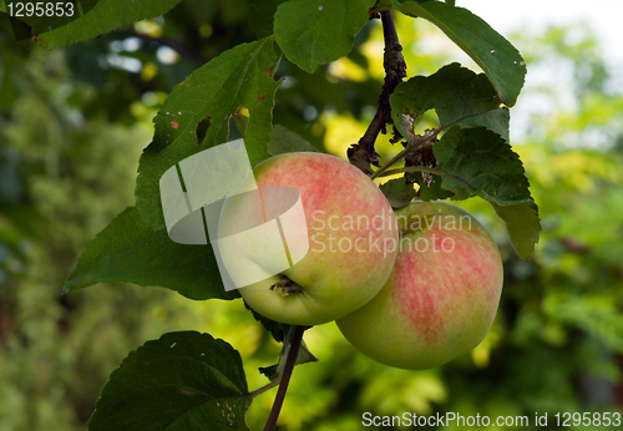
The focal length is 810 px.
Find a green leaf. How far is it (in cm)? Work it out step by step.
Position in the image: (211, 110)
Opposite edges: (136, 204), (273, 40)
Span in the image = √((273 − 136)² + (204 − 40)²) = 214 px
Real span ≈ 8.4 cm
Distance from the camera = focal length × real span / span in the image = 810 × 8.4 / 214 = 31.8 cm
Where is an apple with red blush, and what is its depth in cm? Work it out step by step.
Position in the image: (431, 290)
Opposite edges: (389, 364), (474, 217)
Span in the image = √((474 − 389)² + (364 − 217)²) = 170 px
Real span ≈ 7.2 cm
Distance from the camera = focal length × real span / span in the image = 810 × 7.2 / 170 = 34.3 cm
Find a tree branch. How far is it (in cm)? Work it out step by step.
Position in the image: (384, 108)
Opposite edges: (364, 172), (390, 10)
Span in the image = √((390 − 364)² + (172 − 10)²) = 164 px
Real span ≈ 7.2 cm
Distance from the camera = focal length × real span / span in the image = 810 × 7.2 / 164 = 35.6 cm
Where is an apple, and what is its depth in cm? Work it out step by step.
Position in the image: (328, 236)
Opposite edges: (299, 324), (332, 156)
Span in the image = √((332 − 299)² + (324 − 156)²) = 171 px
Real span ≈ 6.6 cm
Distance from the camera = focal length × real span / span in the image = 810 × 6.6 / 171 = 31.3 cm
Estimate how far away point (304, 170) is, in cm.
31.8
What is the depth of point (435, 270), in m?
0.339
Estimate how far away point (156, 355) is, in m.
0.354
